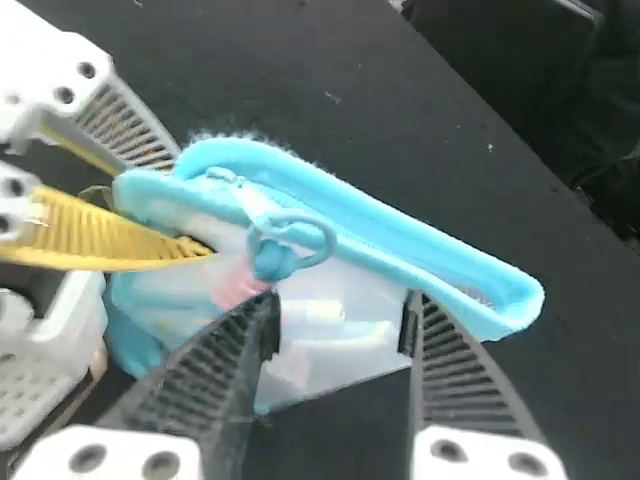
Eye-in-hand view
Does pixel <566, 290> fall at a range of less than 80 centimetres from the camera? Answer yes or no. yes
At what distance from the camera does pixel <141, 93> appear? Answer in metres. 0.434
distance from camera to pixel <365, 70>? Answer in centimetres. 53.4
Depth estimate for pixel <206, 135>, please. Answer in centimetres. 42.3
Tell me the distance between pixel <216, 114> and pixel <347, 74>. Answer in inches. 6.7
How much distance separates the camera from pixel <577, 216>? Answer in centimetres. 47.6
